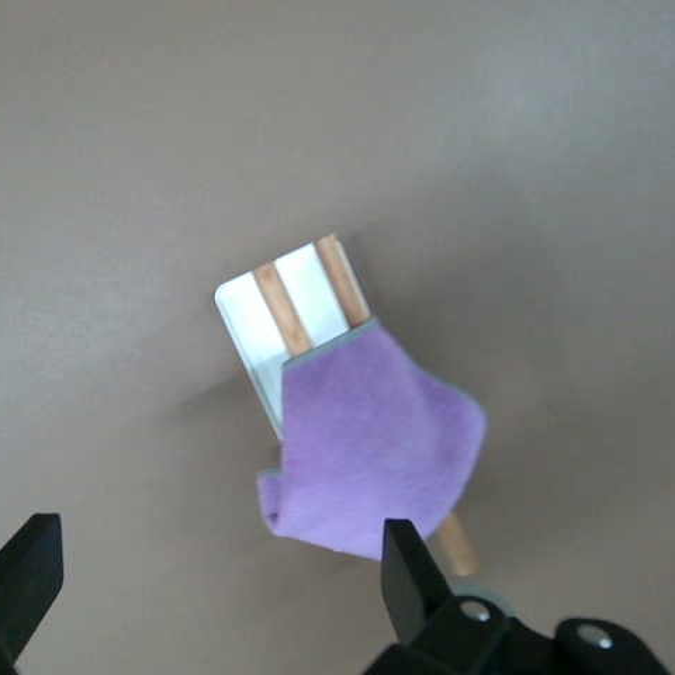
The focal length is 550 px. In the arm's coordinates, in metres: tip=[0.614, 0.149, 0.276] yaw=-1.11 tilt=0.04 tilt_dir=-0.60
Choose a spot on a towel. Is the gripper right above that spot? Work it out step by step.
Towel: at (374, 456)
Spot straight below the gripper: (236, 396)
Offset right in the image ≈ 0.080 m
Offset up in the image ≈ -0.014 m
Image right, in the arm's axes = (cos(yaw), sin(yaw)) = (cos(-1.11), sin(-1.11)) = (0.445, -0.896)
Image up, in the arm's axes = (-sin(yaw), cos(yaw)) = (0.896, 0.445)
Move = offset right × image right + offset up × image up = 0.080 × (0.445, -0.896) + (-0.014) × (0.896, 0.445) = (0.023, -0.078) m
Target = tip + move = (0.614, 0.149) + (0.023, -0.078) = (0.637, 0.071) m
Distance to move = √(0.023² + (-0.078)²) = 0.081 m
Lined up (within 0.02 m)? 0.081 ≥ 0.02, so no
